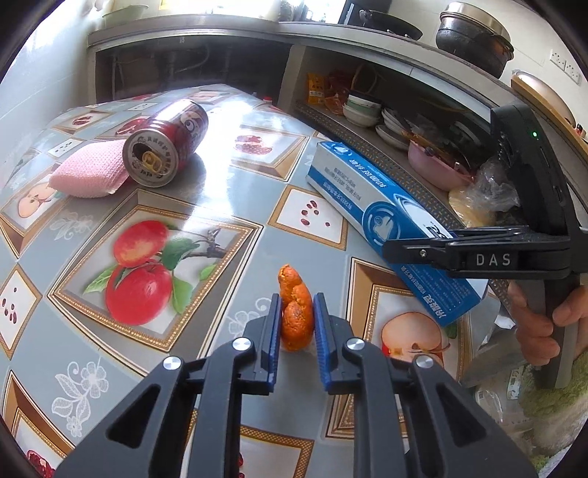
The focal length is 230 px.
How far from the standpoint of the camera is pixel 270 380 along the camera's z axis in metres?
0.062

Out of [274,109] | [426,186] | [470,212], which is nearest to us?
[274,109]

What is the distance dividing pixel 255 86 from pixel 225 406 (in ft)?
5.247

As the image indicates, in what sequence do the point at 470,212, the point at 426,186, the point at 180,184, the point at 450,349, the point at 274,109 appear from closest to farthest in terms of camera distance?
the point at 450,349 → the point at 180,184 → the point at 274,109 → the point at 470,212 → the point at 426,186

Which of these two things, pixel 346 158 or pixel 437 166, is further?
pixel 437 166

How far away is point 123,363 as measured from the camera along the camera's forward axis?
0.084 metres

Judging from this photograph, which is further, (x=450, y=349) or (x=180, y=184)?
(x=180, y=184)

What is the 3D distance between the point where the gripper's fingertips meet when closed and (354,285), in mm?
52

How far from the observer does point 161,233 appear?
148 millimetres

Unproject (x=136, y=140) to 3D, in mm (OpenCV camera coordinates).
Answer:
(-130, -89, 138)

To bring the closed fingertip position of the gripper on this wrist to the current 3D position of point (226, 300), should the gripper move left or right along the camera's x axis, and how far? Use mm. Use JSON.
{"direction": "left", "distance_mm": 40}

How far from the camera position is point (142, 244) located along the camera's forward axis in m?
0.137

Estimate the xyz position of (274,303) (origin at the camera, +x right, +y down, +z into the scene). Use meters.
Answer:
(-0.009, 0.027, 0.106)

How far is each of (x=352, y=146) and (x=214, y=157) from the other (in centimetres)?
72.5

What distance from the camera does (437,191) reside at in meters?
0.604

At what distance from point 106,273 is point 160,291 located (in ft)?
0.152

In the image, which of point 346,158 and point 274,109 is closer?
point 346,158

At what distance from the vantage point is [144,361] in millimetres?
90

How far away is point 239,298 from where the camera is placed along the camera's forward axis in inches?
5.18

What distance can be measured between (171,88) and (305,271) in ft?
4.671

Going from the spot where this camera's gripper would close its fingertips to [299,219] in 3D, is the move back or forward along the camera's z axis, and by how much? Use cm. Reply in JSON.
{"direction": "forward", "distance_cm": 6.0}

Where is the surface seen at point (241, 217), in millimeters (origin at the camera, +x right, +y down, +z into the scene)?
(-42, -24, 176)

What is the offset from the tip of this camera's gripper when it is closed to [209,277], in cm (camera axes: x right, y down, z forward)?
(-5.3, -1.6, 0.5)

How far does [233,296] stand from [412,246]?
0.123 m

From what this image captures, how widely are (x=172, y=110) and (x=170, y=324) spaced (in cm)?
18.2

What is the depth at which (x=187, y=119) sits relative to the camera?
165 millimetres

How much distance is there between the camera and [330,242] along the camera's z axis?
0.181m
